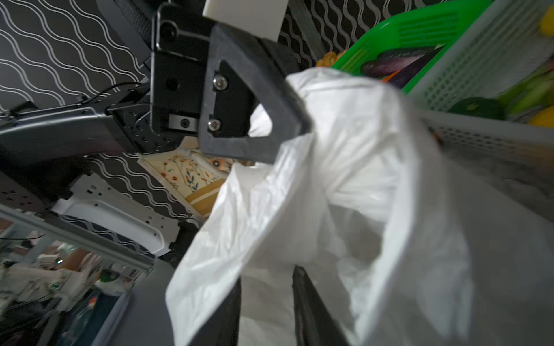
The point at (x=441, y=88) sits 31.4 cm from the camera.
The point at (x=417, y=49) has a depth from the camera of 46.8 cm.
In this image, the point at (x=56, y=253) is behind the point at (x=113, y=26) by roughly 76.0 cm.
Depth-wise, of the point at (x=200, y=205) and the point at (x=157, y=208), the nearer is the point at (x=200, y=205).
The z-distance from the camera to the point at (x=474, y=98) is 29.0 cm.
